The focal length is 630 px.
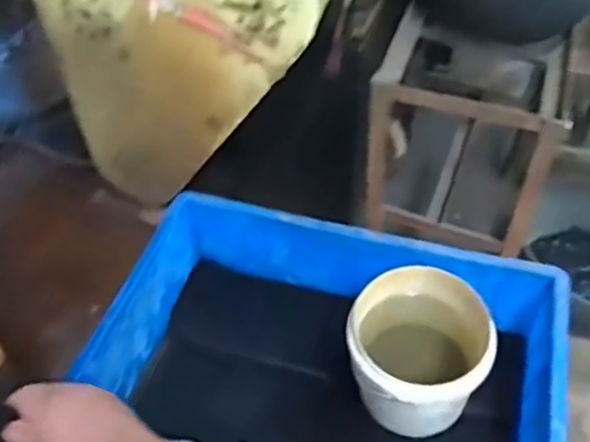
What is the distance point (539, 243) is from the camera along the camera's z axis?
65.55 inches

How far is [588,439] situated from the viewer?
1506 millimetres

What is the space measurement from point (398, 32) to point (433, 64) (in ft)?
1.752

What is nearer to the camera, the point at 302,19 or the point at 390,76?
the point at 302,19

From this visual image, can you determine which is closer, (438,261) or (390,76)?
(438,261)

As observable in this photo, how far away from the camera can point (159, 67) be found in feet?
4.468

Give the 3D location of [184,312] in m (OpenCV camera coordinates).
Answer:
(-0.151, 0.124, 0.877)

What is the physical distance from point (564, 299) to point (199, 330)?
18.16 inches

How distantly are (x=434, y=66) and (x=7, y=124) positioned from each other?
153.0 cm

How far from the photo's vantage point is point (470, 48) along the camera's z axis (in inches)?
72.79

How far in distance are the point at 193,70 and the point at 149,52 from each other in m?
0.099

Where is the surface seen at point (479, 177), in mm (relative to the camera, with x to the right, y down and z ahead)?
(538, -126, 1827)

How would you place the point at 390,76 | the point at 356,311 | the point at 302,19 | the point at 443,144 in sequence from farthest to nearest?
the point at 443,144
the point at 390,76
the point at 302,19
the point at 356,311

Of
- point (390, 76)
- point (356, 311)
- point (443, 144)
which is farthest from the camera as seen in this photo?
point (443, 144)

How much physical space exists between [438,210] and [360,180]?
0.797 feet

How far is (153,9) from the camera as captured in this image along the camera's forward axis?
114.7 centimetres

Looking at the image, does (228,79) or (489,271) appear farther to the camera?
(228,79)

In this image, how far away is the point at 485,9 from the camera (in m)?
1.326

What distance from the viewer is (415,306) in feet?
2.603

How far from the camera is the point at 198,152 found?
5.029 ft

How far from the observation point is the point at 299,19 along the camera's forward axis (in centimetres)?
110.8

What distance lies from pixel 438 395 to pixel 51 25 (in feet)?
3.509

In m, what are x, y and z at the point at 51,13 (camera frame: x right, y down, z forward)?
(-0.492, -0.420, 1.281)
